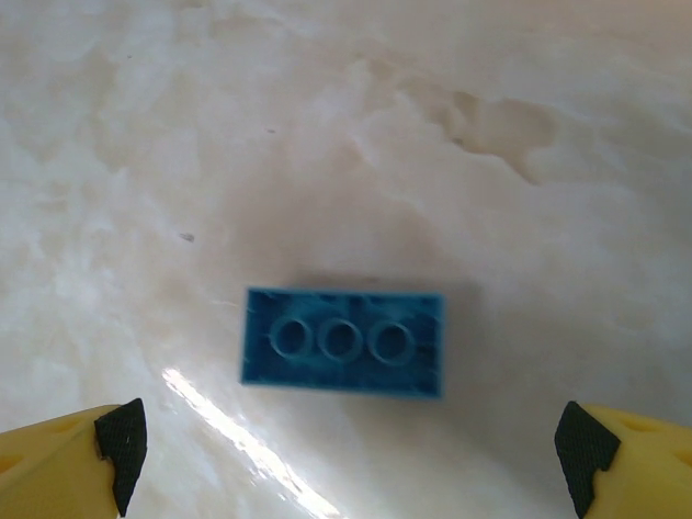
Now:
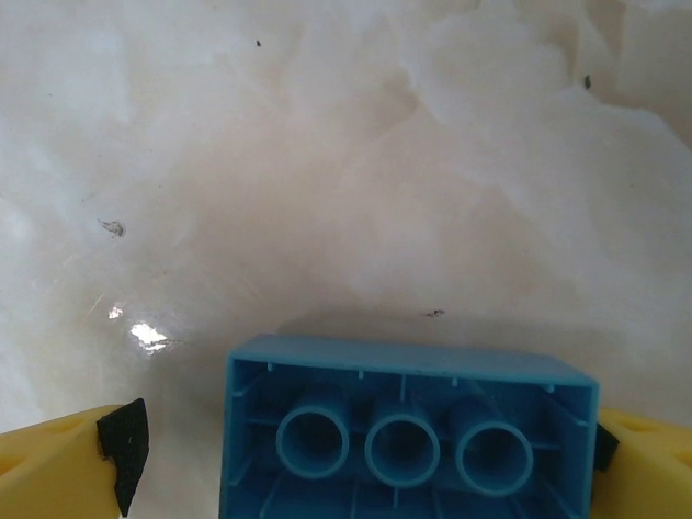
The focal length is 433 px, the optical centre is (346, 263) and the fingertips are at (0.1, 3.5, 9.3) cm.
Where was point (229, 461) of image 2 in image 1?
[246, 347]
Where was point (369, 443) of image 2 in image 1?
[320, 334]
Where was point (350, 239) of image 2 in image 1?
[322, 236]
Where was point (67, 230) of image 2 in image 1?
[161, 240]
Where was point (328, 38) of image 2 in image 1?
[310, 127]
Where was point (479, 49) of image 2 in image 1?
[394, 127]
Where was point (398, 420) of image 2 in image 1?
[338, 324]
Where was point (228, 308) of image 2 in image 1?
[251, 279]
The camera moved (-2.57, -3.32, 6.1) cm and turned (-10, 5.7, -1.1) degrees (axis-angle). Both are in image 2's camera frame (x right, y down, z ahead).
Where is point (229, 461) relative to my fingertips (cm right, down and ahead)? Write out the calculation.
In image 1: (246, 347)
Lens distortion: small
With the camera's turn undone = (246, 347) rotated by (10, -5.7, 1.1) degrees = (201, 269)
Parallax in y = 269 - 461 = -192 px
Pixels from centre = 269 - 263 = 6 px
Depth = (focal length * move down - pixels from centre * move ahead) / parallax = (433 * (-3.32) - 6 * 6.1) / (-192) = (-1437.56 - 36.6) / (-192) = -1474.16 / (-192) = 7.7 cm
Right of the camera = (x - centre x) * depth / focal length = (229 - 346) * 7.7 / 433 = -2.1 cm
Down from the camera = (y - centre y) * depth / focal length = (461 - 263) * 7.7 / 433 = 3.5 cm
Offset = (right, down, depth) - fingertips = (-2.1, 3.5, 7.7) - (0.1, 3.5, 9.3) = (-2.2, 0.0, -1.6) cm
Would closing now pinch that exact spot? maybe
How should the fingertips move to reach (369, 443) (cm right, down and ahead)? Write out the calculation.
In image 1: (320, 334)
Lens distortion: small
With the camera's turn undone = (320, 334) rotated by (10, -5.7, 1.1) degrees = (276, 257)
Parallax in y = 257 - 443 = -186 px
Pixels from centre = 257 - 263 = -6 px
Depth = (focal length * move down - pixels from centre * move ahead) / parallax = (433 * (-3.32) - (-6) * 6.1) / (-186) = (-1437.56 - (-36.6)) / (-186) = -1400.96 / (-186) = 7.5 cm
Right of the camera = (x - centre x) * depth / focal length = (369 - 346) * 7.5 / 433 = 0.4 cm
Down from the camera = (y - centre y) * depth / focal length = (443 - 263) * 7.5 / 433 = 3.1 cm
Offset = (right, down, depth) - fingertips = (0.4, 3.1, 7.5) - (0.1, 3.5, 9.3) = (0.3, -0.4, -1.8) cm
Would closing now pinch that exact spot? maybe
